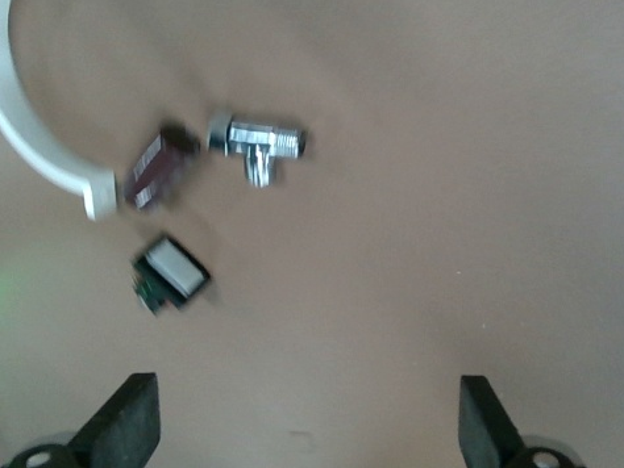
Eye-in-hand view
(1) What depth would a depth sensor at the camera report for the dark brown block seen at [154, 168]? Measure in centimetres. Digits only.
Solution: 33.4
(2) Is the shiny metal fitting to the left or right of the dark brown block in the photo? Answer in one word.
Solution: Right
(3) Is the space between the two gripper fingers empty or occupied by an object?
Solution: It is empty
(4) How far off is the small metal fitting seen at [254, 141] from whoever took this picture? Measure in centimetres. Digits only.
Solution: 30.6
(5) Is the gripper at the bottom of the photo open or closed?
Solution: It is open
